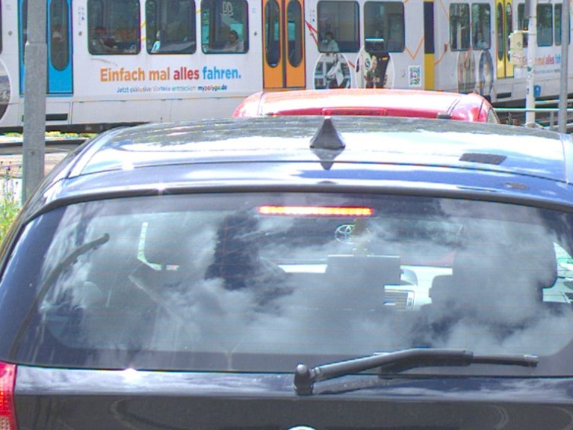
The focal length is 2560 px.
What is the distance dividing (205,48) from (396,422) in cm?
4780

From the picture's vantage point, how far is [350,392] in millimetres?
4383

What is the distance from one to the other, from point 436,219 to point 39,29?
4359 centimetres

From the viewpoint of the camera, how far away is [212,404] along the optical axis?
14.6 ft

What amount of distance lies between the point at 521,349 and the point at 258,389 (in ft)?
2.32

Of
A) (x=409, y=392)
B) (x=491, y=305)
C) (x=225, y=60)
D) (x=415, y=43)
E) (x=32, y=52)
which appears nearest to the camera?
(x=409, y=392)

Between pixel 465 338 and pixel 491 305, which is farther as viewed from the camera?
pixel 491 305

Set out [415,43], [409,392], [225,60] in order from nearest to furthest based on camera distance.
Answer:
1. [409,392]
2. [225,60]
3. [415,43]

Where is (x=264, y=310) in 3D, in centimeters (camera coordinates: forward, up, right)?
(570, -21, -5)

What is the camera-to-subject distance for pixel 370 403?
4.40 meters

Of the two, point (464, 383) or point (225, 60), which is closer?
point (464, 383)

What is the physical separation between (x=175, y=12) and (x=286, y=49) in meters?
3.62

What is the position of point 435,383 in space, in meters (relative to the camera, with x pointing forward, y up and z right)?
(4.38, -0.29, 0.25)

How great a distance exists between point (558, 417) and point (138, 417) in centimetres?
73

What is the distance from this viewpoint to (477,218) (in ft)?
15.1

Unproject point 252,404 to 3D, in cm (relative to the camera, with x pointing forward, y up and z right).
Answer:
(443, -32, -6)

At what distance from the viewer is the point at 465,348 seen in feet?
16.5

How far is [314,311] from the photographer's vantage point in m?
5.05

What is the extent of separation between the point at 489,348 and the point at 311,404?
608 mm

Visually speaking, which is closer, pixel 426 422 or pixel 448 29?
pixel 426 422

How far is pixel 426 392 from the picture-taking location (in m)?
4.42

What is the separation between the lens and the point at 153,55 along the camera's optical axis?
1985 inches

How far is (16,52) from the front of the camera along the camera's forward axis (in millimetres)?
47252
